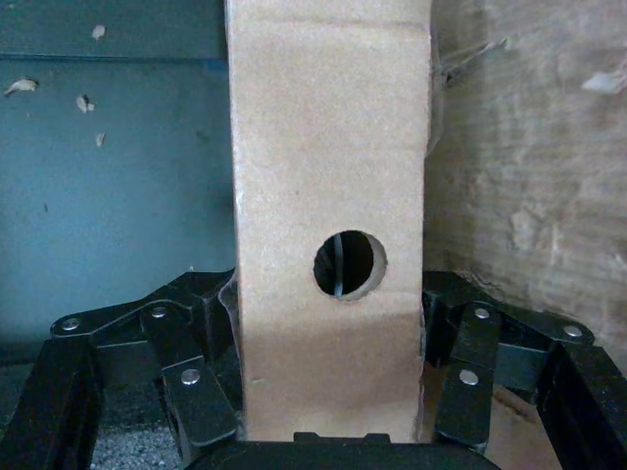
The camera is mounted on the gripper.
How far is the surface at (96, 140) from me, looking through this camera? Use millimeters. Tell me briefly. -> The camera sees the surface at (96, 140) at a depth of 248 mm.
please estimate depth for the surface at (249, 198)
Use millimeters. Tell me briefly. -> The surface at (249, 198) appears at a camera distance of 109 mm.
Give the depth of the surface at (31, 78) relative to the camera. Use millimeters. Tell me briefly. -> From the lens, the surface at (31, 78) is about 234 mm away.
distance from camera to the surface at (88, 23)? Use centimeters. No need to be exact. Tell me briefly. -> The range from the camera to the surface at (88, 23) is 23 cm.
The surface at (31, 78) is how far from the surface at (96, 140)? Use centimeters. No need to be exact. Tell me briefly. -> Taking depth into account, the surface at (96, 140) and the surface at (31, 78) are 5 cm apart.
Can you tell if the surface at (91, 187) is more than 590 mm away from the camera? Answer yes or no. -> No.
